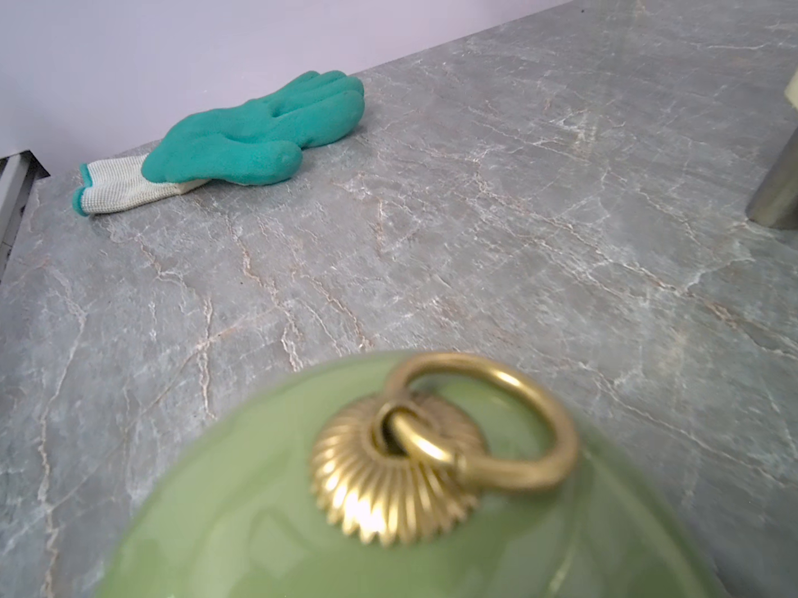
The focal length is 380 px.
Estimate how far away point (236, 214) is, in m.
0.25
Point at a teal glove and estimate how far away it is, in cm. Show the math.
Location: (245, 144)
Edges: (149, 180), (363, 101)
Span in the image = √((363 − 149)² + (180 − 101)²) = 228 px
Real span ≈ 17.0 cm
Depth = focal length × real span / span in the image = 380 × 17.0 / 228 = 28.3 cm
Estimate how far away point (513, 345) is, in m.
0.16
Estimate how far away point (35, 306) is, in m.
0.22
